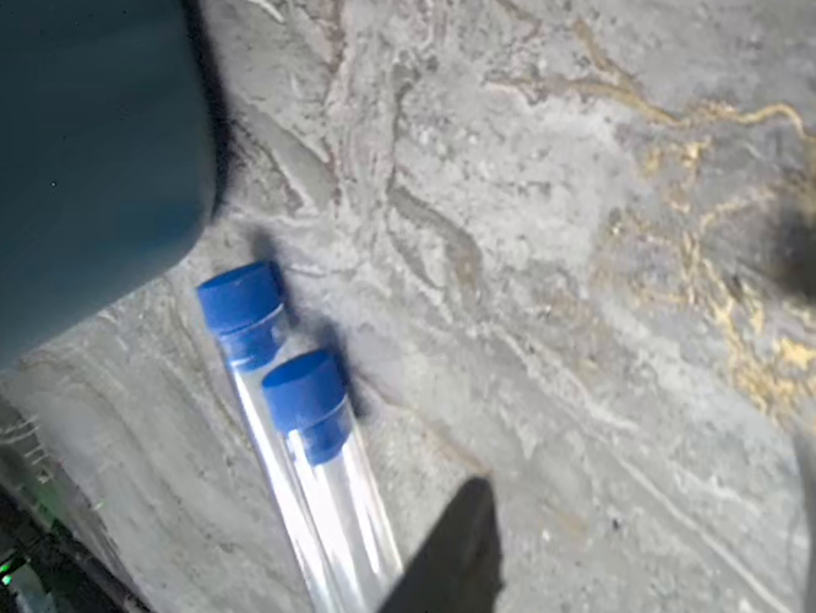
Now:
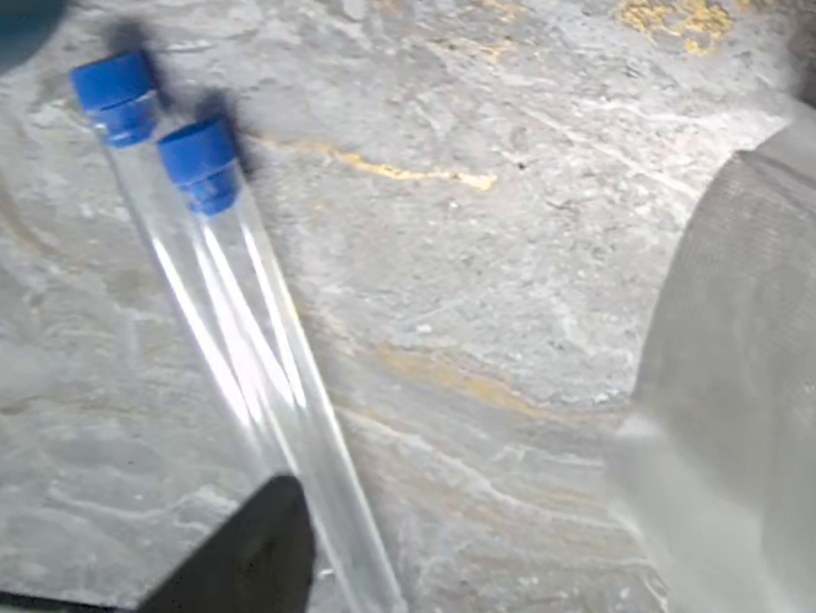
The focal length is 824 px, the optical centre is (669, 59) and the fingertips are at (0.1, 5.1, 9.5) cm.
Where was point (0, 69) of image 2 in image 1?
[164, 266]
